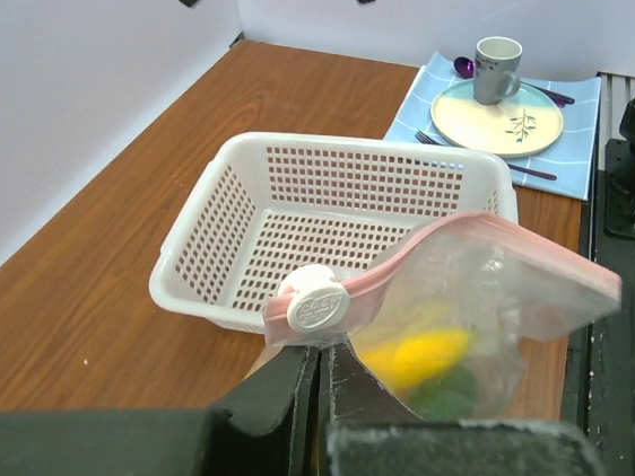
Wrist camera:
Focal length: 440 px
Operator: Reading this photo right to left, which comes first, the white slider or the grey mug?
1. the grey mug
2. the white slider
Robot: 1. the grey mug
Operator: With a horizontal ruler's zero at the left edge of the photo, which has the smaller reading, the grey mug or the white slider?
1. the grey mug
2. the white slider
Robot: 2. the white slider
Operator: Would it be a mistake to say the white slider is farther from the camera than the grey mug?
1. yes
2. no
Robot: 1. yes
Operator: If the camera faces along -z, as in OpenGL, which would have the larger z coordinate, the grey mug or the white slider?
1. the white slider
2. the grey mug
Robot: 1. the white slider
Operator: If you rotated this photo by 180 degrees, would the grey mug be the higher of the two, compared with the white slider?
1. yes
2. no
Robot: 2. no
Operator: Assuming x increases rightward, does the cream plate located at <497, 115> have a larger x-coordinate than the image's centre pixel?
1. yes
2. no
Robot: 1. yes
